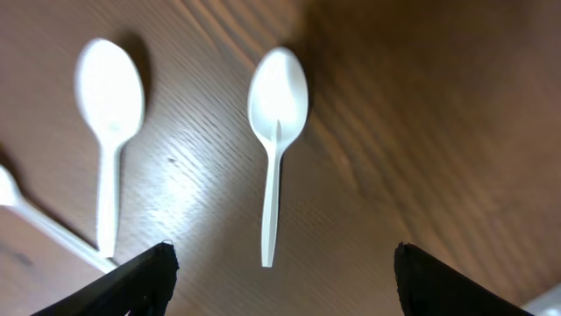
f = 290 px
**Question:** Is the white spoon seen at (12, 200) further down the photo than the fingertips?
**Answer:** No.

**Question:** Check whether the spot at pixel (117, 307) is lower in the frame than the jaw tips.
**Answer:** Yes.

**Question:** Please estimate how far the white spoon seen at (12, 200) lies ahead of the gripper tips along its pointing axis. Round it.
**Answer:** Roughly 4 inches.

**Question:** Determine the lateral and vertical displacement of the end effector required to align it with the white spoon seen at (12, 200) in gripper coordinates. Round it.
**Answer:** You'd move 8 inches to the left and 2 inches down.

